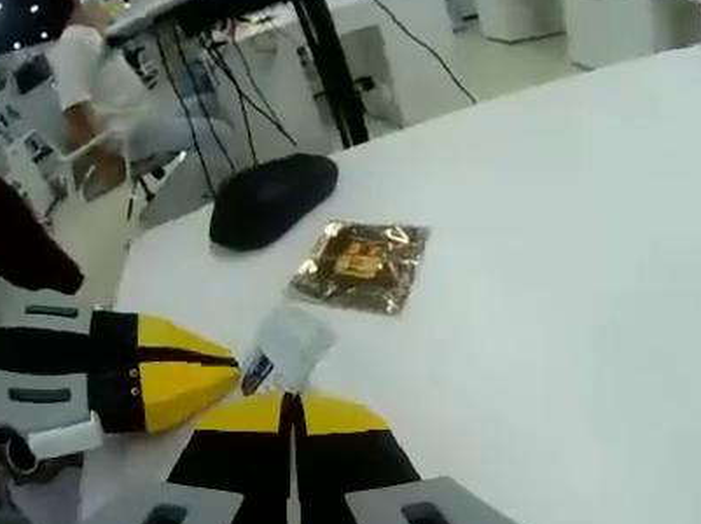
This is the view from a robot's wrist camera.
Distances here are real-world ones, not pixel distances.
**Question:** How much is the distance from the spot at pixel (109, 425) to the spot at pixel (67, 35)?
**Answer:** 57.3 inches

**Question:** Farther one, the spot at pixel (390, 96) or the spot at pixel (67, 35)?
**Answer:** the spot at pixel (390, 96)

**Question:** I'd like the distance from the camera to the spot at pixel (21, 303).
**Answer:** 4.5 inches

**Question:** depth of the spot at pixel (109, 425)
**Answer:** 4.4 inches

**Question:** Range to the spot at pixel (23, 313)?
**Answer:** 4.4 inches

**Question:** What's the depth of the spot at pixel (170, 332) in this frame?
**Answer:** 5.8 inches

